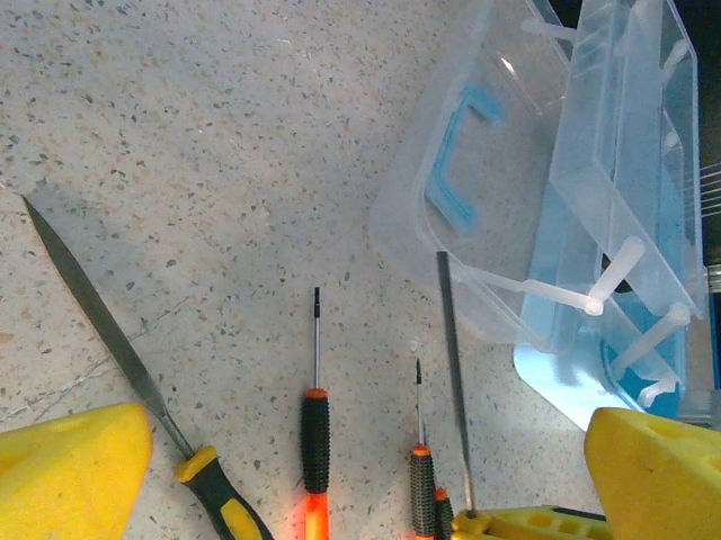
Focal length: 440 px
Query: Were the wrist camera rolled upside down about its lens axis, would the orange-and-black screwdriver near (421, 460) show up to the left or right of the black-and-yellow handle near (237, 522)? Format: JSON
Result: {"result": "left"}
Query: If the orange-and-black screwdriver near (421, 460) and the black-and-yellow handle near (237, 522) were packed in a box in reverse order from how the photo shows them, which side would the orange-and-black screwdriver near (421, 460) be on, left or right? Format: JSON
Result: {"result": "left"}
